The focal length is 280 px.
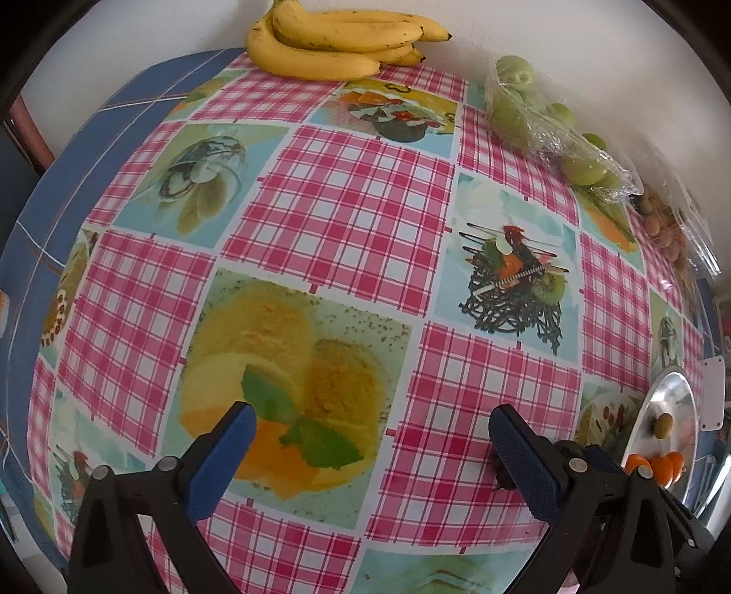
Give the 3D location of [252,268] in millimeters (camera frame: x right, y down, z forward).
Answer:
(-67, -30, 147)

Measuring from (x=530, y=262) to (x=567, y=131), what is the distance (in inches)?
5.14

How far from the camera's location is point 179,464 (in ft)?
0.205

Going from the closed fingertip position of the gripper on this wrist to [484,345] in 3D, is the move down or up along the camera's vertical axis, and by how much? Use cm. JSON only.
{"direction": "up", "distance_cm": 2.1}

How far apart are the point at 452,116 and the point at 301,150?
0.153 metres

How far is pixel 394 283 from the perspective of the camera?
15.5cm

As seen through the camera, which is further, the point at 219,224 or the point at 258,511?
the point at 219,224

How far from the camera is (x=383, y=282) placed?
155mm

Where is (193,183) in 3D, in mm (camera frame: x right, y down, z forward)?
(-129, -100, 157)

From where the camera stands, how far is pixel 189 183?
157 mm

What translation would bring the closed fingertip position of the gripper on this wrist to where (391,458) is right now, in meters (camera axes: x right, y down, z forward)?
(0.011, 0.035, 0.001)

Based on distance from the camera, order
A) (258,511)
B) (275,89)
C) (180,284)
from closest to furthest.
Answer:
(258,511) < (180,284) < (275,89)

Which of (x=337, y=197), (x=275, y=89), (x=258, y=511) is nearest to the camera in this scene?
(x=258, y=511)

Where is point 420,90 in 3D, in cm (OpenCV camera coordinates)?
(5.3, -24.4, 21.9)

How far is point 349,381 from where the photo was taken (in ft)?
0.457

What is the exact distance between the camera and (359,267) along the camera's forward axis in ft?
0.509

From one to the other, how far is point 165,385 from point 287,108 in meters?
0.234

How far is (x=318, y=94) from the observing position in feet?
0.642

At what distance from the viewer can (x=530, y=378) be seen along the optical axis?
151 mm

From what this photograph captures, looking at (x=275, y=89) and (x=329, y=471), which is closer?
(x=329, y=471)

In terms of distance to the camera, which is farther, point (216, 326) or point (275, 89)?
point (275, 89)

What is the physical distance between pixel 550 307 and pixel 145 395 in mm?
265

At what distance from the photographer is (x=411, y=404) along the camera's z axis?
0.140 meters

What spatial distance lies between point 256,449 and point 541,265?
21.6cm

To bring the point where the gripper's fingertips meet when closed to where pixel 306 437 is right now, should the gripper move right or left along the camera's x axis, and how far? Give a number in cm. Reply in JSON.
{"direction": "left", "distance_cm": 3.2}

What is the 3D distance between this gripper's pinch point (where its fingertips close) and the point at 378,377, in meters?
0.013

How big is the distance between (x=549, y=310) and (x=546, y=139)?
153mm
